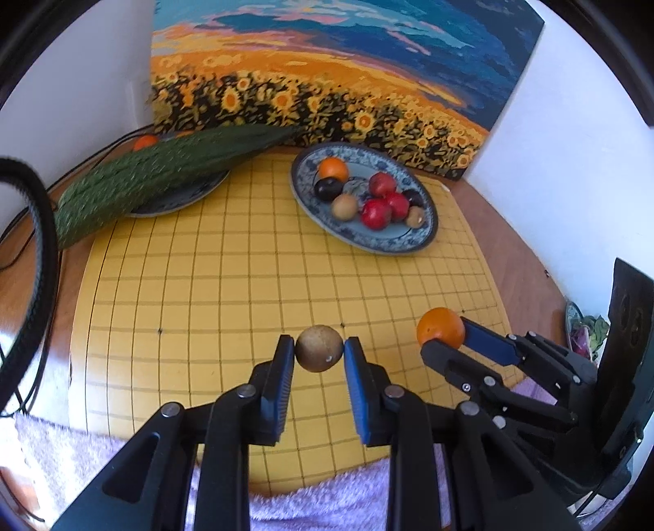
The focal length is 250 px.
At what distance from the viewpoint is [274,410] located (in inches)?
2.83

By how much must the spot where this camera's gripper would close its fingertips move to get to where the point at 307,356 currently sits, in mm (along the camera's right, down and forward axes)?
(-4, 2, -17)

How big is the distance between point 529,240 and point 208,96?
0.585m

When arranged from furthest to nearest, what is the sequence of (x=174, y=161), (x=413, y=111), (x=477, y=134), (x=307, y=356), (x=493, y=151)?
(x=493, y=151), (x=477, y=134), (x=413, y=111), (x=174, y=161), (x=307, y=356)

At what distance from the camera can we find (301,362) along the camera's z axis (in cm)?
11.6

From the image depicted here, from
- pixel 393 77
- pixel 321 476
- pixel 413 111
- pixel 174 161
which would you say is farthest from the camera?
pixel 413 111

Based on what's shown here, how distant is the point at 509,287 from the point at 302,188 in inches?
12.39

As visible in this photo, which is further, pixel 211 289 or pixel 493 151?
pixel 493 151

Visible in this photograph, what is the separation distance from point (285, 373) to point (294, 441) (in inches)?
3.65

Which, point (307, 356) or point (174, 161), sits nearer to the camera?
point (307, 356)

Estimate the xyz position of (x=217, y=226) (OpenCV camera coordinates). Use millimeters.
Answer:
(-90, -47, 212)

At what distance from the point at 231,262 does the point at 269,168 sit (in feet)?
0.431

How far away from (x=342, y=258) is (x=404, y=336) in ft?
0.296

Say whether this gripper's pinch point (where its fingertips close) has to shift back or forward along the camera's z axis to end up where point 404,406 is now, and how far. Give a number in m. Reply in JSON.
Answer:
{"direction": "back", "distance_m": 0.061}

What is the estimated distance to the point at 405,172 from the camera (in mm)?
299

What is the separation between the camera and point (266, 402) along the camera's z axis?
0.074m

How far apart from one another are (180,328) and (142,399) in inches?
2.50

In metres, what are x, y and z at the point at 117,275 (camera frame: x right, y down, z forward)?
(-0.171, -0.002, 0.166)

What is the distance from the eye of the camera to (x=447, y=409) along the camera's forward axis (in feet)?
0.228

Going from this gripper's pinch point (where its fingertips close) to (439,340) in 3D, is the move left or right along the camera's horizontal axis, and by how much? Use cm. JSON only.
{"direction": "right", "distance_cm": 7.3}

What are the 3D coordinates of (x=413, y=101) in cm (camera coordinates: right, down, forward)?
(13.0, -23.6, 25.3)

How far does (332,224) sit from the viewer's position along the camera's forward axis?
9.09 inches

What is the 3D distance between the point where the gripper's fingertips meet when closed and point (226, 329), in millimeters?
78

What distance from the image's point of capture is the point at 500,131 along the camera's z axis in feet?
0.941

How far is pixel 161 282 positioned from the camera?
175 millimetres

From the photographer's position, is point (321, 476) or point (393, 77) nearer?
point (321, 476)

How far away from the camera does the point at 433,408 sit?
0.232 feet
